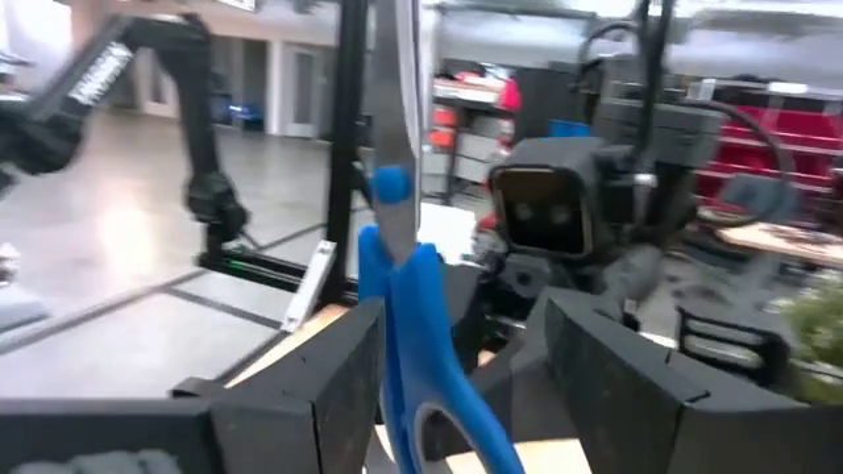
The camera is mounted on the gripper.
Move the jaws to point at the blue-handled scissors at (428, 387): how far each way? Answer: 0.3 in to the left; 1.2 in down
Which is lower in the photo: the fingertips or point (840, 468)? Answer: point (840, 468)
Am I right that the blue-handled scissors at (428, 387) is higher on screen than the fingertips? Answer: no
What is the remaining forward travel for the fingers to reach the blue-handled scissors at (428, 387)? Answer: around 0.2 in
